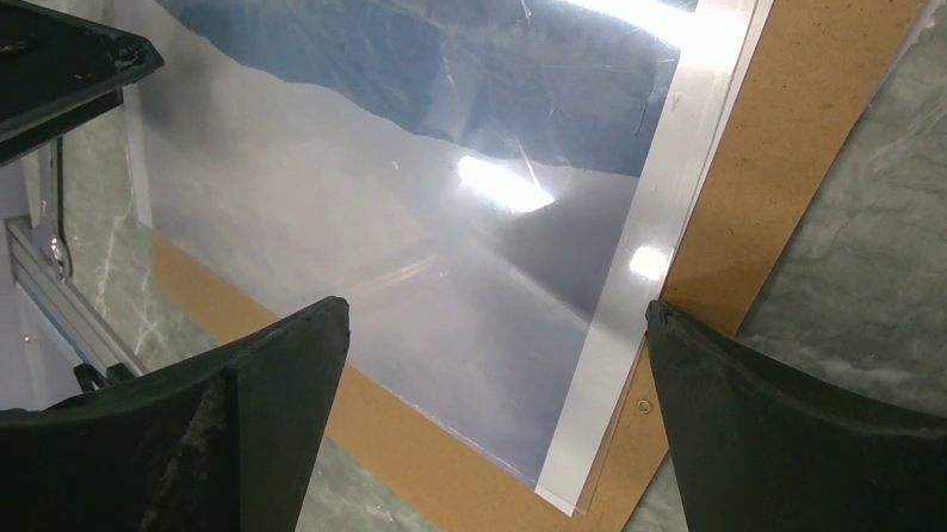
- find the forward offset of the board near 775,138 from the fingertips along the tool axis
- 17 mm.
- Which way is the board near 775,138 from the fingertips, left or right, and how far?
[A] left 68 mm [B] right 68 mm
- [B]
